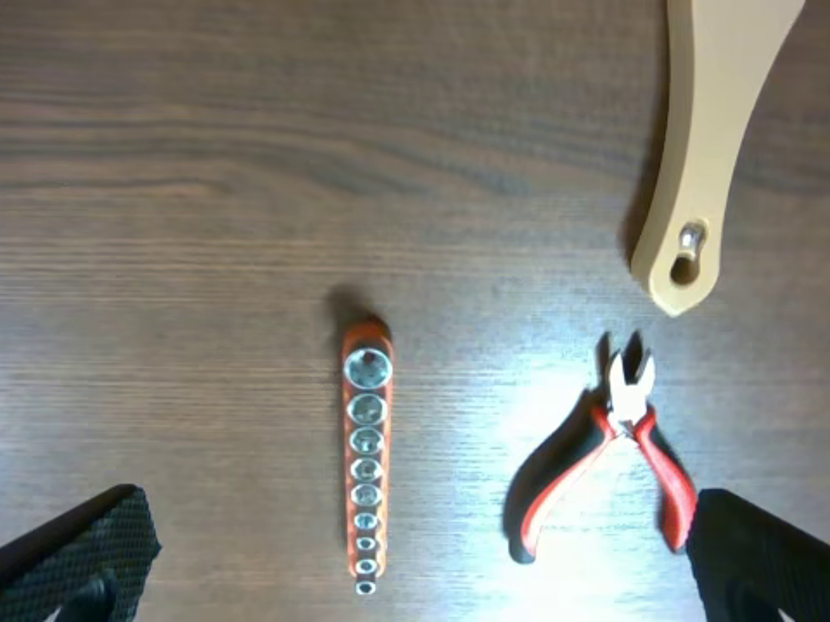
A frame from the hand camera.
(1) Measure how far the wooden handle located at <728, 33> is from the gripper's fingertips. Answer in mm. Format: JSON
Solution: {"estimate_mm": 162}
